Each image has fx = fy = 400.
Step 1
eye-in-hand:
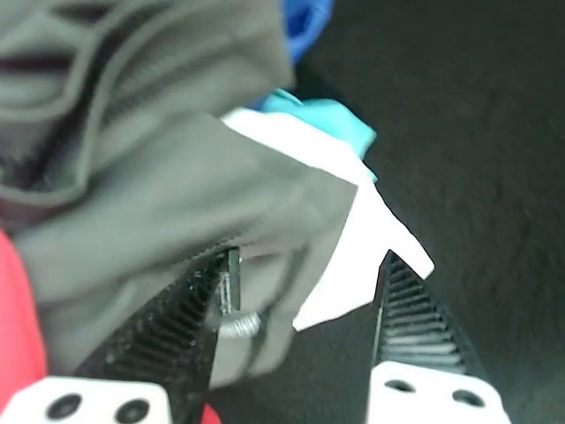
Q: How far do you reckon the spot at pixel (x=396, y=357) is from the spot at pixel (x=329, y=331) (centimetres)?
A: 16.1 centimetres
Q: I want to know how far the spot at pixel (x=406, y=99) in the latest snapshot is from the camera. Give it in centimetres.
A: 21.6 centimetres
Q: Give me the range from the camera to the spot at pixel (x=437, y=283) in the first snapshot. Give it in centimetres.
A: 23.1 centimetres
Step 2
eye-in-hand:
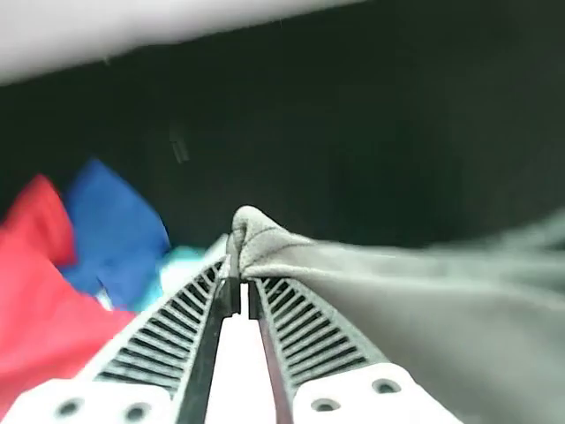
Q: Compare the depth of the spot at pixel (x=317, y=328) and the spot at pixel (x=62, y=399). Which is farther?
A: The spot at pixel (x=317, y=328)
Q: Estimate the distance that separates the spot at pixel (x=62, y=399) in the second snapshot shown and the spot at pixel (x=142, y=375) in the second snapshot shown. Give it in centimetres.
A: 1.5 centimetres
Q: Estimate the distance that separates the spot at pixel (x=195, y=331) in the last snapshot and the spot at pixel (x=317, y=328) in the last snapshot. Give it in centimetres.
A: 3.0 centimetres
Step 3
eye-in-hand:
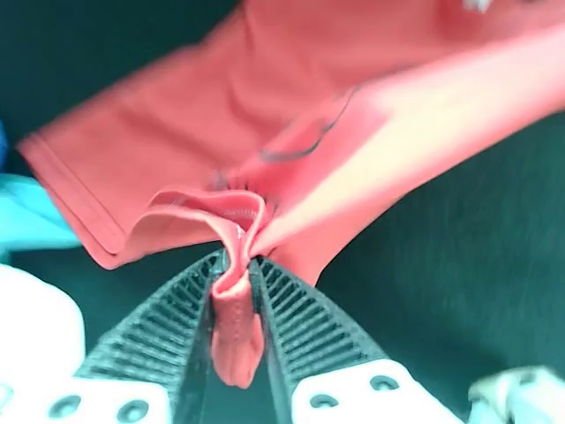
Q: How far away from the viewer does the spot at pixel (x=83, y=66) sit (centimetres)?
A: 32.9 centimetres
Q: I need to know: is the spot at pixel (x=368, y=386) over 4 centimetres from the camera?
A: Yes
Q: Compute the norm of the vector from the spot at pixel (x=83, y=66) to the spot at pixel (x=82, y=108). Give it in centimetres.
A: 3.6 centimetres
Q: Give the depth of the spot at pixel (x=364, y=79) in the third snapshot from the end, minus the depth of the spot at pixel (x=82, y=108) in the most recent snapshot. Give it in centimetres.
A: -10.9 centimetres
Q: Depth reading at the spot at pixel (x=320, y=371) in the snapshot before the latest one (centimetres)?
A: 8.3 centimetres
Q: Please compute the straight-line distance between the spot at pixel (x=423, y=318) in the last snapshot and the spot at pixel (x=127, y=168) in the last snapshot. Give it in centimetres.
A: 24.3 centimetres
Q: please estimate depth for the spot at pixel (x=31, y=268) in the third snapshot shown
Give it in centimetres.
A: 31.3 centimetres
